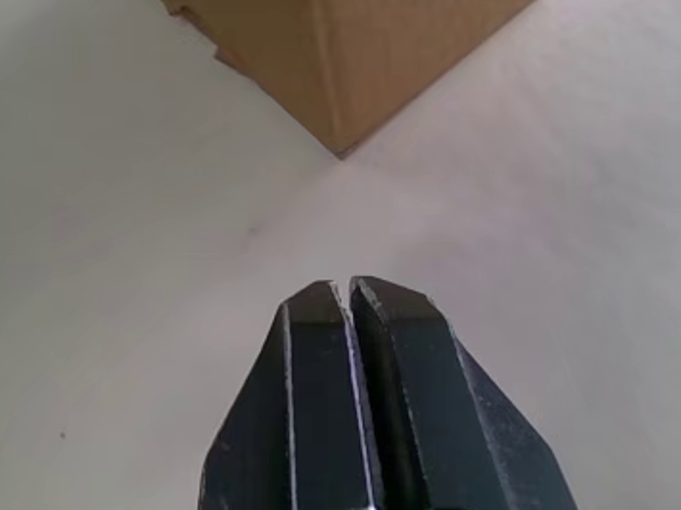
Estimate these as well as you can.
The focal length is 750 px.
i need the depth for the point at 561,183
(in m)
0.142 m
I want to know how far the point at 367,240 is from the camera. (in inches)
5.7 in
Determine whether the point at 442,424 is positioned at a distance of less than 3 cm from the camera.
no
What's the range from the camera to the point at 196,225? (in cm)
15.1 cm
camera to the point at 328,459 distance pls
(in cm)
6.3 cm
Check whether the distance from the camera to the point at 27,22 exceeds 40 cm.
no
